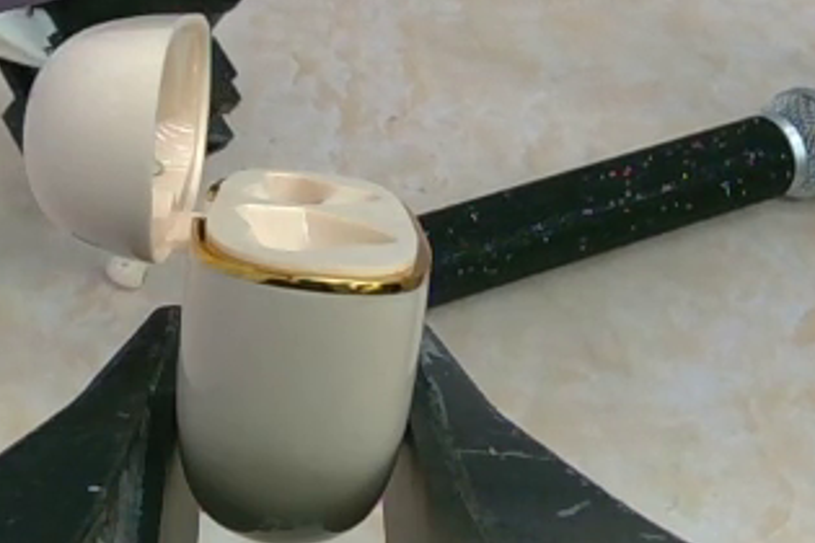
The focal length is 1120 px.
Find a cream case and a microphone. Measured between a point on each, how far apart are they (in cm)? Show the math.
Cream case: pixel (304, 241), depth ≈ 10.1 cm
Microphone: pixel (516, 234), depth ≈ 46.6 cm
Gap in the image plane ≈ 9.4 cm
Depth gap = 46.6 - 10.1 = 36.5 cm
Straight-line distance = √(gap in the image plane² + depth gap²) = √(9.4² + 36.5²) = 37.7 cm
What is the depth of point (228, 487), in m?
0.107
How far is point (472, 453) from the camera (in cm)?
9.6
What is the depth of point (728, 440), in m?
0.432
